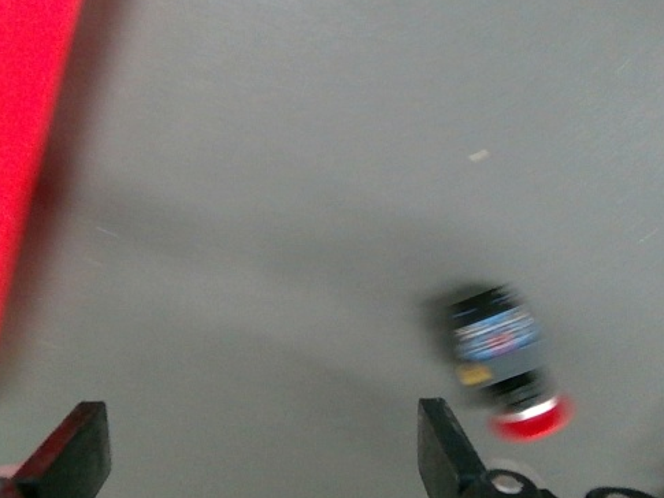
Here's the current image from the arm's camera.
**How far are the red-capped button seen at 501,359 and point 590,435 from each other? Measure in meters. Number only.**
0.098

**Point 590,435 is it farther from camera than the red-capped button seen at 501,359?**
Yes

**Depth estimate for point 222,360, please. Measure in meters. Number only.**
0.318

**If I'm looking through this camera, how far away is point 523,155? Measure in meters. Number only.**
0.278

